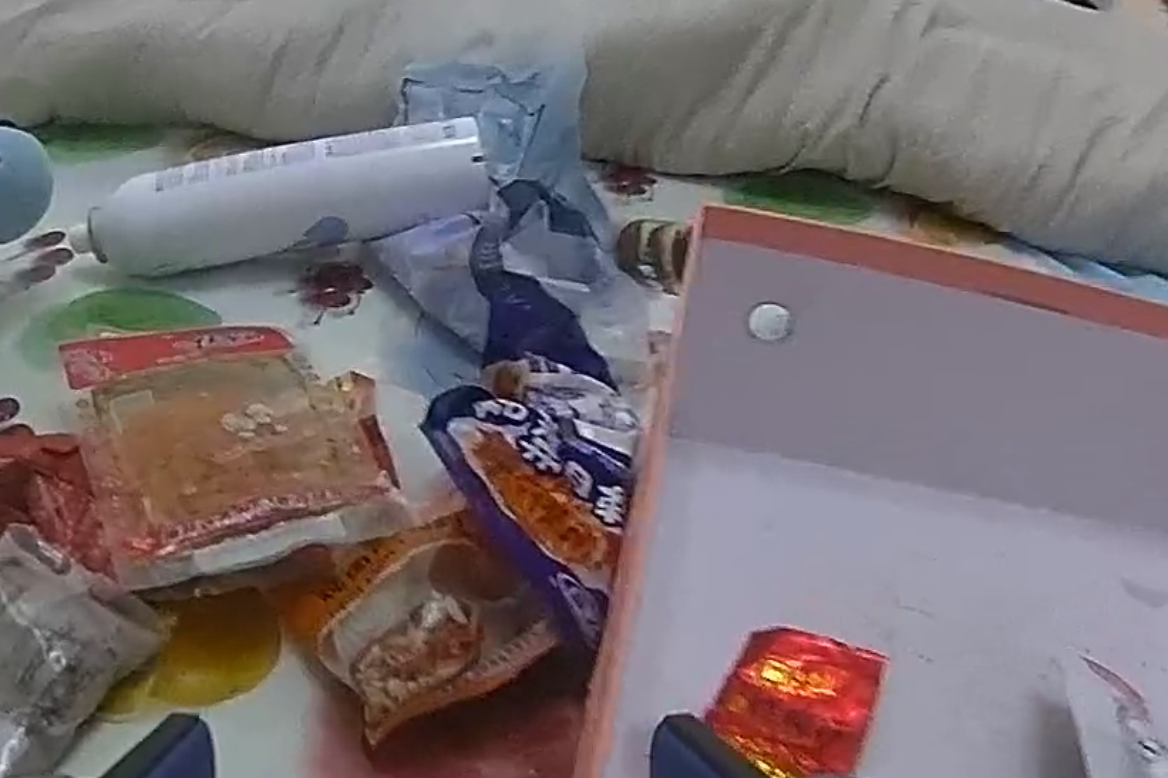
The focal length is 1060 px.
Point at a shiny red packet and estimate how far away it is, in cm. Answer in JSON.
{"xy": [798, 697], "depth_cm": 34.7}
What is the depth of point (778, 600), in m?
0.396
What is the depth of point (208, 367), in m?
0.444
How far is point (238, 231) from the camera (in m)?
0.549
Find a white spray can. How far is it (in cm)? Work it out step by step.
Location: (372, 184)
Edge pixels: (269, 149), (287, 250)
Size in pixels = √((287 − 269)² + (250 − 149)²) = 103 px
Actual size ≈ 5.6 cm
Distance from the camera = focal length × actual size / size in pixels = 1060 × 5.6 / 103 = 57.6 cm
